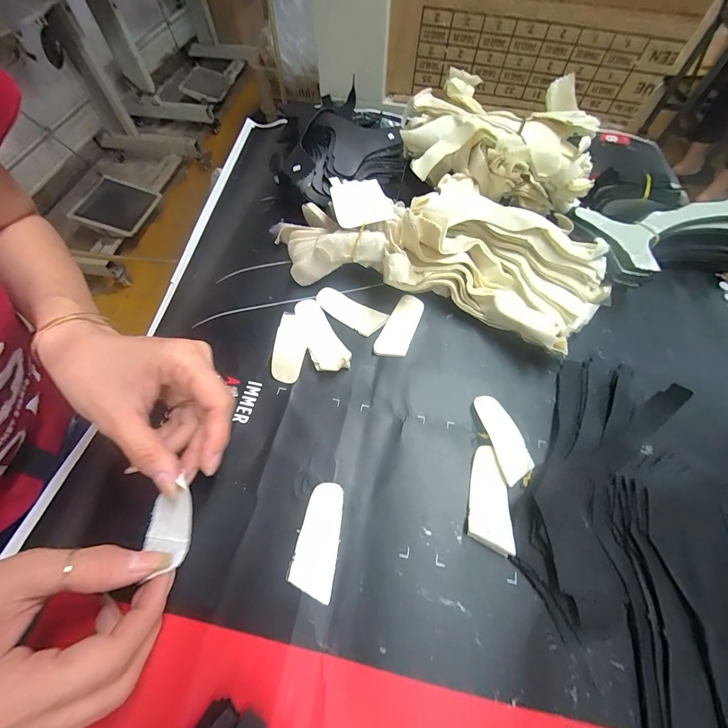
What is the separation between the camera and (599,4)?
15.57 inches

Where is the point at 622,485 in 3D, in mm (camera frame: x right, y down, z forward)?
(185, 87, 236)

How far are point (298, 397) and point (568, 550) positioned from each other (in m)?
0.217

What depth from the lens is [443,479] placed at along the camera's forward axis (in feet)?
0.808

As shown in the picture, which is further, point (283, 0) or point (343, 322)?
point (283, 0)

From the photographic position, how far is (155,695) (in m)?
0.188

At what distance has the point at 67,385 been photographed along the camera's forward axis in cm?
19.2

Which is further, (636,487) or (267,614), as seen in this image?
(636,487)

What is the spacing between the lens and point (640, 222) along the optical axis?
331 millimetres

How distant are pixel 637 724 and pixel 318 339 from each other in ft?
1.031

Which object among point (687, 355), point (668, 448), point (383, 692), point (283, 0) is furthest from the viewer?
point (283, 0)

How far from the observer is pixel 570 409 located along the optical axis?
26.6cm

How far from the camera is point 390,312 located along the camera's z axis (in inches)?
12.20

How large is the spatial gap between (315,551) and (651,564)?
0.219 metres

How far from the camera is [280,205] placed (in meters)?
0.399

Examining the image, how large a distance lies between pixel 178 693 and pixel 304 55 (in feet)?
4.903

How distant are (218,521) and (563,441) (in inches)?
10.13

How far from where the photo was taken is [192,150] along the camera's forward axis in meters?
1.491

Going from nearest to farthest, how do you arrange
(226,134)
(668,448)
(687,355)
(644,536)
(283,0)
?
1. (644,536)
2. (668,448)
3. (687,355)
4. (283,0)
5. (226,134)

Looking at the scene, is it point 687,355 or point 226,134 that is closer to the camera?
point 687,355

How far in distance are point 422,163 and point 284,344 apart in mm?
236

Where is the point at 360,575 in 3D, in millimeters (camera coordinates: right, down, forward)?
(-2, 139, 217)

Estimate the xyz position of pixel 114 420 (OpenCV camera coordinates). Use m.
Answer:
(-0.144, 0.033, 0.191)
